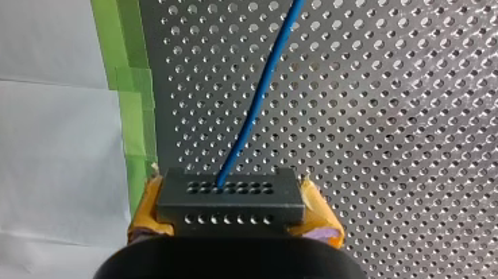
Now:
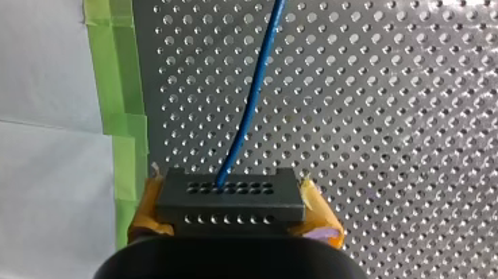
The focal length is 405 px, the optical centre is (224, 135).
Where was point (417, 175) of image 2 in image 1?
[426, 119]
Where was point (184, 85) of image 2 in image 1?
[187, 36]
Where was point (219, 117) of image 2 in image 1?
[224, 68]
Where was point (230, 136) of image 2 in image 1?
[236, 87]
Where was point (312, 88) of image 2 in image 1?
[319, 33]
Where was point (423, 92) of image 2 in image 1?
[432, 33]
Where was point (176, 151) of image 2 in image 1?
[182, 105]
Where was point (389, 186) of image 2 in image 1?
[397, 131]
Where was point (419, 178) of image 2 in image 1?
[428, 122]
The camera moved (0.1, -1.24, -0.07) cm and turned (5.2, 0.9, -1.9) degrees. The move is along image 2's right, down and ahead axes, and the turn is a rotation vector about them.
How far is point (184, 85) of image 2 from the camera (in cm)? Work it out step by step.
Match in image 1: (187, 36)
Lens distortion: small
Without the rotation = (187, 36) rotated by (-5.2, -0.9, 1.9) degrees = (184, 73)
Parallax in y = 73 - 85 = -12 px
Pixels from centre = 73 - 135 = -62 px
Depth = (focal length * move down - pixels from centre * move ahead) / parallax = (405 * (-1.24) - (-62) * (-0.07)) / (-12) = (-502.2 - 4.34) / (-12) = -506.54 / (-12) = 42.2 cm
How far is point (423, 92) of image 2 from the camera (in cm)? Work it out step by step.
Match in image 1: (432, 33)
Lens distortion: small
Without the rotation = (432, 33) rotated by (-5.2, -0.9, 1.9) degrees = (423, 79)
Parallax in y = 79 - 92 = -13 px
Pixels from centre = 79 - 135 = -56 px
Depth = (focal length * move down - pixels from centre * move ahead) / parallax = (405 * (-1.24) - (-56) * (-0.07)) / (-13) = (-502.2 - 3.92) / (-13) = -506.12 / (-13) = 38.9 cm
